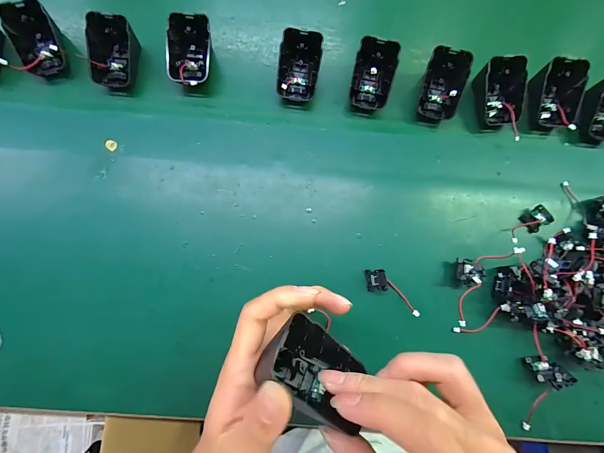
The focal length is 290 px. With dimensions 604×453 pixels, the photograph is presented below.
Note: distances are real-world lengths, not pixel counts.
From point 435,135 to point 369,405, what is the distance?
0.285 m

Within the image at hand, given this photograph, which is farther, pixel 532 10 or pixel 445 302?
pixel 532 10

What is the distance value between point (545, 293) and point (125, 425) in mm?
487

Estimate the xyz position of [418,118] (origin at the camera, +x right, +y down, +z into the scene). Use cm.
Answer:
(13.4, -12.4, 33.0)

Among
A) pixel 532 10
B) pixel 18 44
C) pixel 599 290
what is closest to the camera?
pixel 599 290

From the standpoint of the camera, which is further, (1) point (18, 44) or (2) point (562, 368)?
(1) point (18, 44)

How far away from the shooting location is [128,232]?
0.953 ft

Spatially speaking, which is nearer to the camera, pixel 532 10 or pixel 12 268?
pixel 12 268

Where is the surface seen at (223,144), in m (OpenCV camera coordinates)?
(-0.086, -0.089, 0.310)

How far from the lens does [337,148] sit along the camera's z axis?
0.311 m

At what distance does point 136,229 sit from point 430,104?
1.138 feet

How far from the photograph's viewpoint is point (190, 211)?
0.294 m

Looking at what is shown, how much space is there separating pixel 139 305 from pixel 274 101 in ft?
0.865

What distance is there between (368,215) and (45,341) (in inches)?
13.42

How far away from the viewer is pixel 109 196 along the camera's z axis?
293 mm

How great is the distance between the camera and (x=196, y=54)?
0.317 m

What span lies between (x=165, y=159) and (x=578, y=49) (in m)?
0.950

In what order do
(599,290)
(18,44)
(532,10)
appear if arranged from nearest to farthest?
(599,290), (18,44), (532,10)

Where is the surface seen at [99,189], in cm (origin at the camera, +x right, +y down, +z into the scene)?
(-20.7, -3.8, 29.2)

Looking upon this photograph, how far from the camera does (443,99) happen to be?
12.57 inches

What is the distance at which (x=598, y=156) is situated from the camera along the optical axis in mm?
330

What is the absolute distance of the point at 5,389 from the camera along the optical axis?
0.850 ft

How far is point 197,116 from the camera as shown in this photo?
320mm
